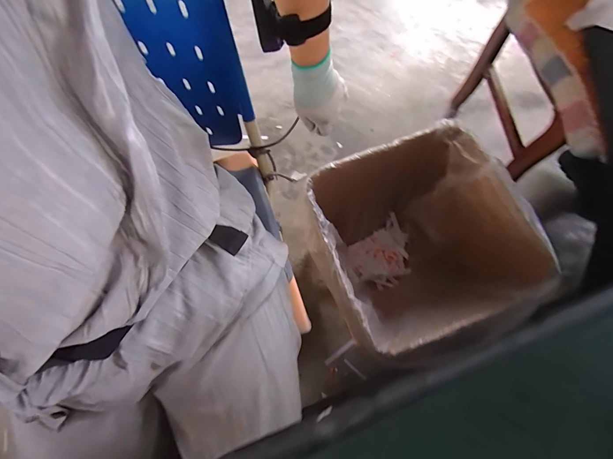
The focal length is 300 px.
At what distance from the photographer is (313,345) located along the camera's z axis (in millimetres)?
928

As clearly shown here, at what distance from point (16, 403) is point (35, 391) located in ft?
0.073

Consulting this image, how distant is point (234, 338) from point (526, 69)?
4.730ft

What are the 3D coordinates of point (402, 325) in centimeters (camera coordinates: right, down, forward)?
(17.9, 17.9, 56.8)

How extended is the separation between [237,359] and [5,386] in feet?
0.692

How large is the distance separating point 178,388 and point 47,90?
0.371 meters

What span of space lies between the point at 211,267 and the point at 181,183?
101 millimetres

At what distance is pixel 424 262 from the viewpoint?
2.715ft

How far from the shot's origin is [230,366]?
376 mm

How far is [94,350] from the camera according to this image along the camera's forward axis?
0.281 metres

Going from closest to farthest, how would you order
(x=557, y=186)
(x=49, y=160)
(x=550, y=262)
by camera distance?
1. (x=49, y=160)
2. (x=550, y=262)
3. (x=557, y=186)

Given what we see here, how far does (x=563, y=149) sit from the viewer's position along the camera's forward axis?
94.5 cm

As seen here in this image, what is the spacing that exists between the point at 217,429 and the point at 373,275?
0.651 metres

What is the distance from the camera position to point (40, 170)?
0.136 m

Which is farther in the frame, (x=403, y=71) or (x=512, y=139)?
(x=403, y=71)

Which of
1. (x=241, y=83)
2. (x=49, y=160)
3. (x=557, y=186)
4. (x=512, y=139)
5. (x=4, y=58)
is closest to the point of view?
(x=4, y=58)

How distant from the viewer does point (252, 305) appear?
0.392m

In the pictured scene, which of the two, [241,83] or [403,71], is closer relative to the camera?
[241,83]

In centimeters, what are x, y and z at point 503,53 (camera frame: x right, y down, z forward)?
(79.2, -70.8, 122.7)

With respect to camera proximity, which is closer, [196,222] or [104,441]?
[196,222]

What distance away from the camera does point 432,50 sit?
1.271 metres

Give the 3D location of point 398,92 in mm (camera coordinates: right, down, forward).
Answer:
(374, -556, 1242)

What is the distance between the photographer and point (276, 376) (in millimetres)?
402
